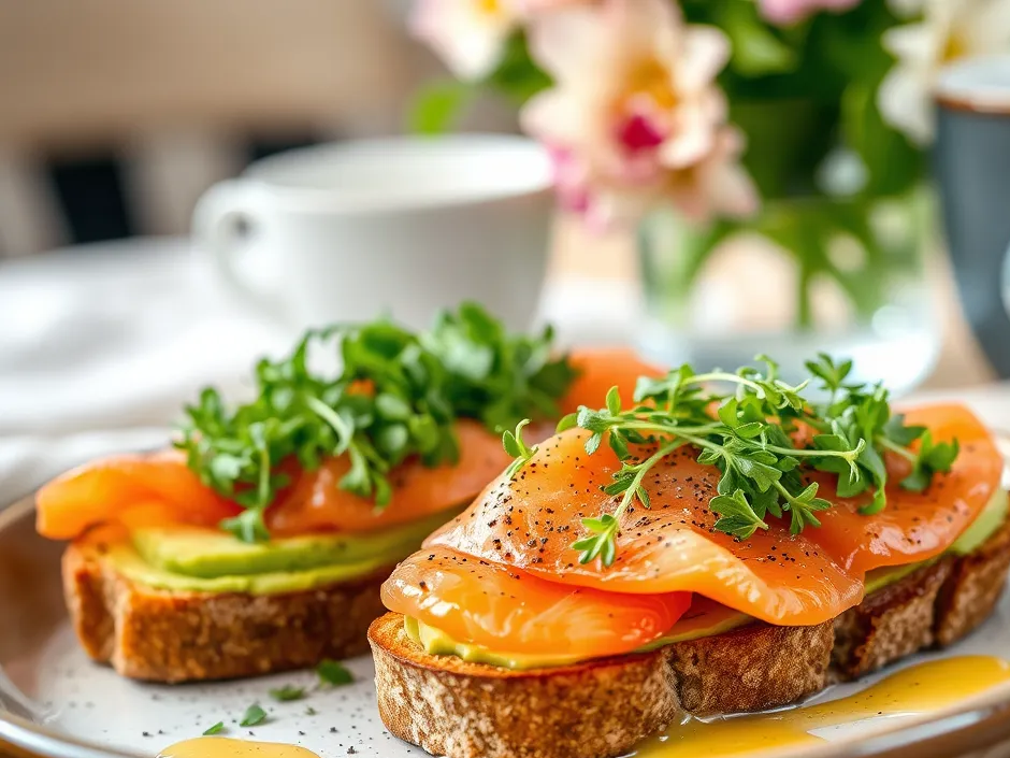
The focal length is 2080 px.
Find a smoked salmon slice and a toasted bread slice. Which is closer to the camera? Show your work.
Smoked salmon slice: at (304, 492), depth ≈ 42.8 cm
Toasted bread slice: at (673, 673), depth ≈ 38.4 cm
Comparison: 38.4 < 42.8
Closer: toasted bread slice
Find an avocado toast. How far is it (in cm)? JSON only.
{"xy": [694, 569], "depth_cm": 36.9}
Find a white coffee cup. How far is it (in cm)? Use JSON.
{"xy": [385, 228], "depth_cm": 56.2}
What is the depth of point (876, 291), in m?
0.585
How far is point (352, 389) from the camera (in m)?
0.454
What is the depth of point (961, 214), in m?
0.562
